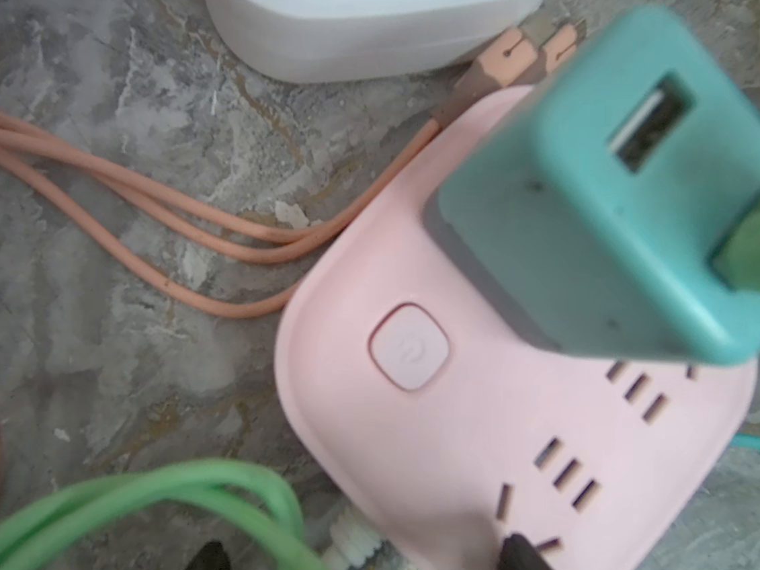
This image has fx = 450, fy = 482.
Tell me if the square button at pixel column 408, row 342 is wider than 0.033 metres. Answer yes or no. No
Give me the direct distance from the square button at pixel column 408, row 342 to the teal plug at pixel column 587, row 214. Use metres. 0.050
